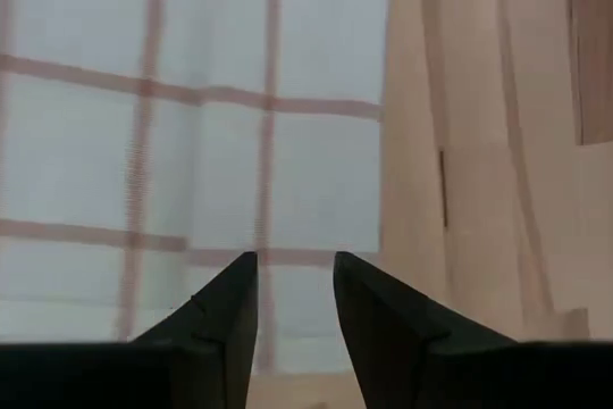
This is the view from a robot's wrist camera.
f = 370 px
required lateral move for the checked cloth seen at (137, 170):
Left
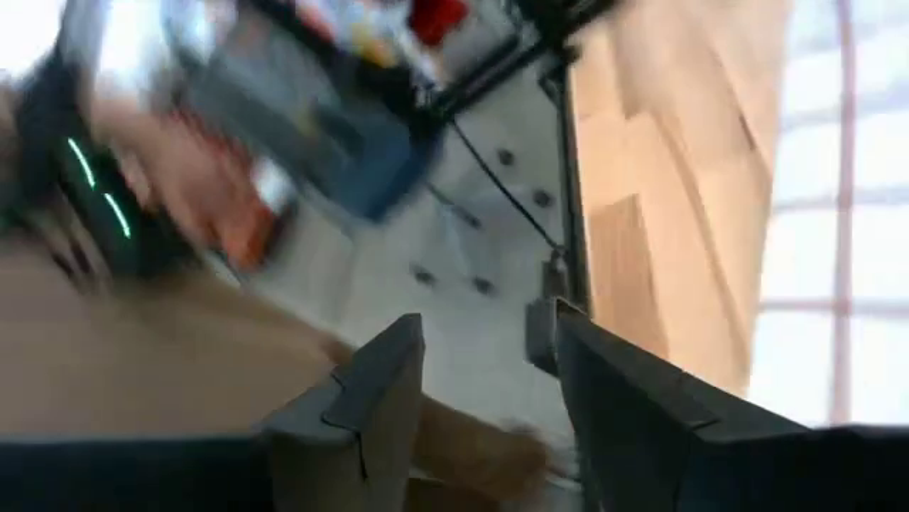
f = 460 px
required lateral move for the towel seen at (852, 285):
Right
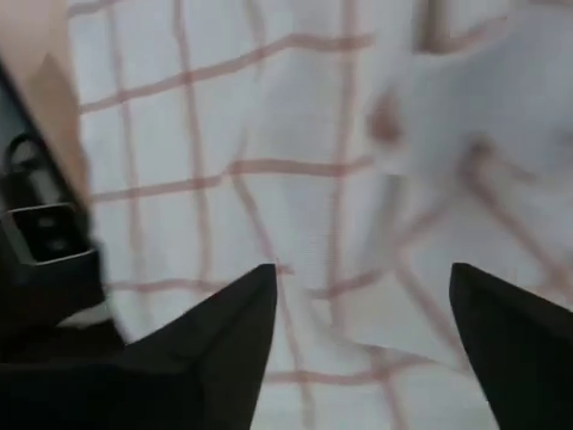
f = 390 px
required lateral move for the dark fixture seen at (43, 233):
Left
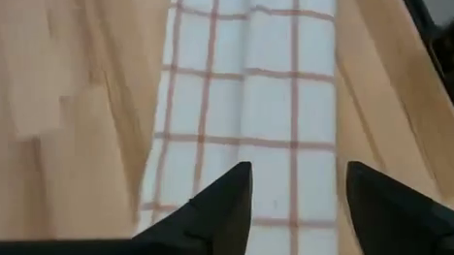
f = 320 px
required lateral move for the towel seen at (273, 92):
Left
